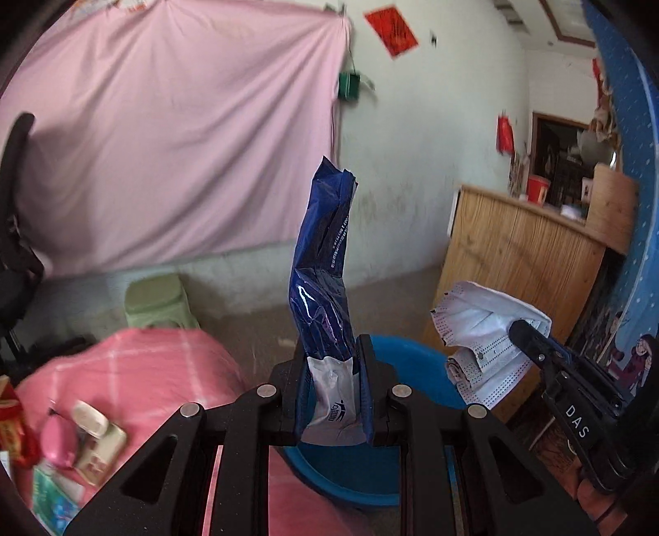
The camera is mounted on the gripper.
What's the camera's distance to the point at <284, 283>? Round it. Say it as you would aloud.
One hundred twenty-one centimetres.
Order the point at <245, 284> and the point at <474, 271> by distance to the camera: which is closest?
The point at <474, 271>.
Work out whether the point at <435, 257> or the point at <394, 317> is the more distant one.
The point at <435, 257>.
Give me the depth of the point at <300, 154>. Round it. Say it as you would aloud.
Ninety-four centimetres.
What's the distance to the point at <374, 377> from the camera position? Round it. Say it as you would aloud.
Nine centimetres.
